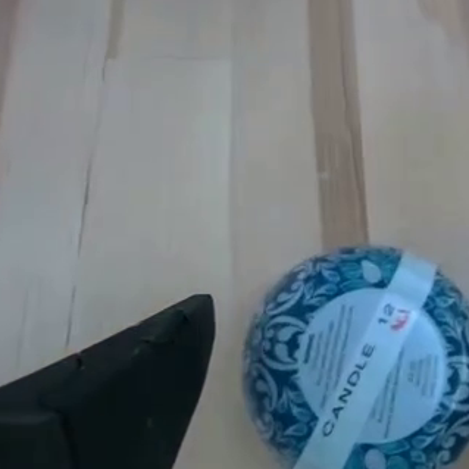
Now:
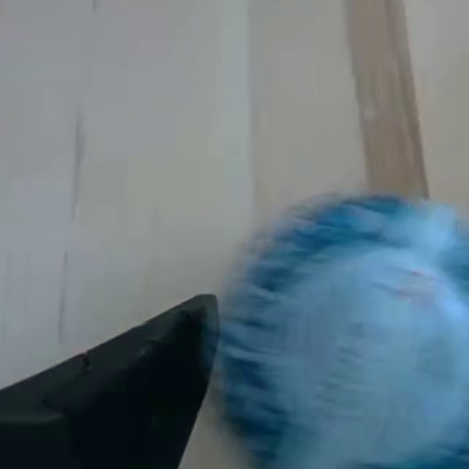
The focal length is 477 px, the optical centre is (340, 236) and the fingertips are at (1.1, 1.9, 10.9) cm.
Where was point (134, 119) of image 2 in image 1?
[134, 172]
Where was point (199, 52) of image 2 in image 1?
[189, 119]
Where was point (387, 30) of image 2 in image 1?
[343, 108]
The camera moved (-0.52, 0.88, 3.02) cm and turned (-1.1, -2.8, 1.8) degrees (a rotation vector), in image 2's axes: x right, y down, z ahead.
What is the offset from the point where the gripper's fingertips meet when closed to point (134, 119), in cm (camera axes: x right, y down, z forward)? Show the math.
Match in image 1: (134, 172)
Lens distortion: small
With the camera's turn undone = (134, 172) rotated by (1.1, 2.8, -1.8) degrees = (159, 170)
Shift in y = 170 - 119 = 51 px
Pixels from centre = 170 - 236 = -66 px
Depth = (focal length * move down - pixels from centre * move ahead) / shift = (477 * 0.88 - (-66) * 3.02) / 51 = (419.76 - (-199.32)) / 51 = 619.08 / 51 = 12.1 cm
Right of the camera = (x - centre x) * depth / focal length = (134 - 340) * 12.1 / 477 = -5.2 cm
Down from the camera = (y - centre y) * depth / focal length = (119 - 236) * 12.1 / 477 = -3.0 cm
Offset = (right, down, depth) - fingertips = (-5.2, -3.0, 12.1) - (1.1, 1.9, 10.9) = (-6.3, -4.9, 1.2) cm
If I closed now, would that point be between the fingertips? no
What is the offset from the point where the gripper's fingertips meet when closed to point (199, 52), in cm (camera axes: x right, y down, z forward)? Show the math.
Match in image 1: (189, 119)
Lens distortion: small
With the camera's turn undone = (189, 119) rotated by (1.1, 2.8, -1.8) degrees = (210, 115)
Shift in y = 115 - 52 = 63 px
Pixels from centre = 115 - 236 = -121 px
Depth = (focal length * move down - pixels from centre * move ahead) / shift = (477 * 0.88 - (-121) * 3.02) / 63 = (419.76 - (-365.42)) / 63 = 785.18 / 63 = 12.5 cm
Right of the camera = (x - centre x) * depth / focal length = (199 - 340) * 12.5 / 477 = -3.7 cm
Down from the camera = (y - centre y) * depth / focal length = (52 - 236) * 12.5 / 477 = -4.8 cm
Offset = (right, down, depth) - fingertips = (-3.7, -4.8, 12.5) - (1.1, 1.9, 10.9) = (-4.8, -6.7, 1.6) cm
If I closed now, would that point be between the fingertips? no
